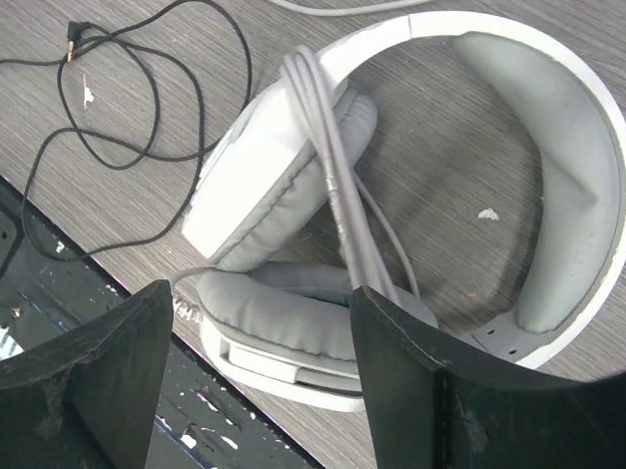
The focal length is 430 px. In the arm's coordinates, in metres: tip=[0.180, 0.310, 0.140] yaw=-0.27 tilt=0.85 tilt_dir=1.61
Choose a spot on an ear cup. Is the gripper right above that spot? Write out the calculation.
Ear cup: at (278, 309)
Spot straight below the gripper: (305, 270)
Error right in the picture: about -0.003 m
Error up in the picture: about -0.011 m
Picture right, in the arm's axes = (cos(yaw), sin(yaw)) = (cos(-0.27), sin(-0.27)) = (0.964, -0.267)
Picture up, in the arm's axes = (-sin(yaw), cos(yaw)) = (0.267, 0.964)
Move = error right * picture right + error up * picture up = -0.003 * (0.964, -0.267) + (-0.011) * (0.267, 0.964) = (-0.006, -0.010) m
Target = tip + move = (0.180, 0.310) + (-0.006, -0.010) = (0.174, 0.300) m
Length of the move = sqrt((-0.006)^2 + (-0.010)^2) = 0.012 m
Lined up (within 0.02 m)? 0.012 < 0.02, so yes
